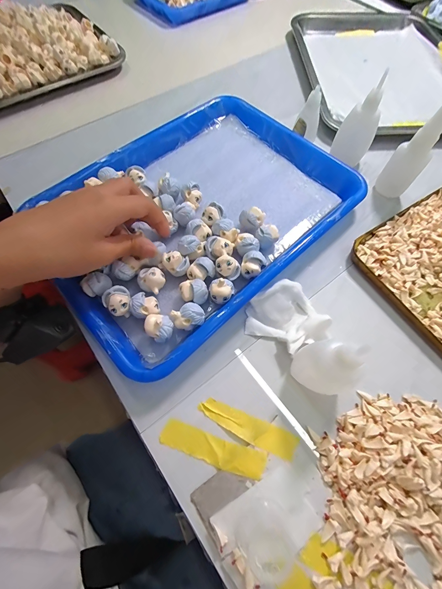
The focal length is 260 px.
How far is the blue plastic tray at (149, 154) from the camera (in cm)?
29.4
